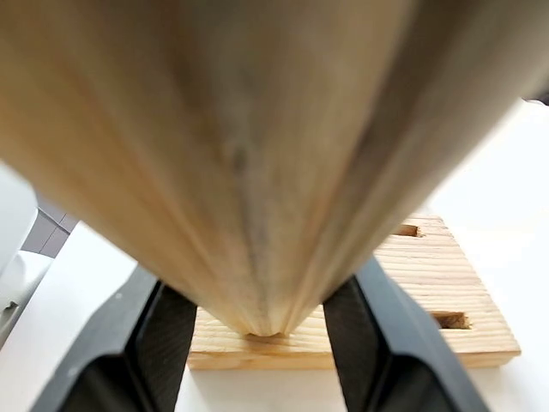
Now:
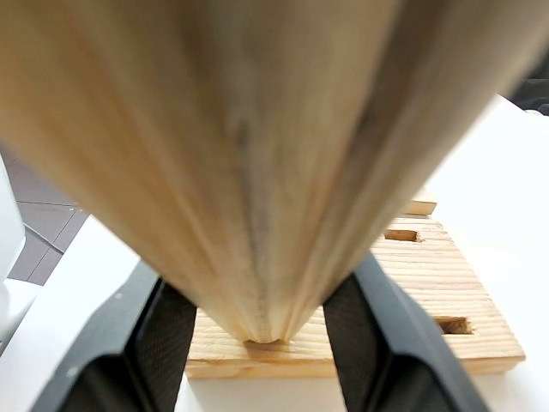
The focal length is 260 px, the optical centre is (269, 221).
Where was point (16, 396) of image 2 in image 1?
[34, 352]
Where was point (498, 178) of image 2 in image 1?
[486, 161]
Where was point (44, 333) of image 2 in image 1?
[58, 297]
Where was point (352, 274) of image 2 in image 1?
on the gripper
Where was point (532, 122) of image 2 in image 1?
[524, 108]
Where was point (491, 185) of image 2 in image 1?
[479, 168]
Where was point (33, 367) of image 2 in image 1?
[49, 327]
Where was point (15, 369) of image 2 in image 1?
[31, 329]
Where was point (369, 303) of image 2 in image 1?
on the gripper
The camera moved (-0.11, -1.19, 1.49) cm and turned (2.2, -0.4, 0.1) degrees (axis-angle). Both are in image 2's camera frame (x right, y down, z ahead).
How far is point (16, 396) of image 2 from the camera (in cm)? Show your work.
Match in image 1: (34, 352)
Lens distortion: too large to triangulate
Depth by eye ~ 14.5 cm
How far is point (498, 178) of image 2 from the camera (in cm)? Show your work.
Match in image 1: (486, 161)
Lens distortion: small
Without the rotation = (486, 161) rotated by (-2.2, 0.4, -0.1) degrees = (487, 171)
Disparity in x = 487 - 498 = -11 px
Pixels from centre = 487 - 269 = 218 px
Depth = (focal length * move right - pixels from centre * move ahead) / disparity = (260 * (-0.11) - 218 * 1.49) / (-11) = (-28.6 - 324.82) / (-11) = -353.42 / (-11) = 32.1 cm
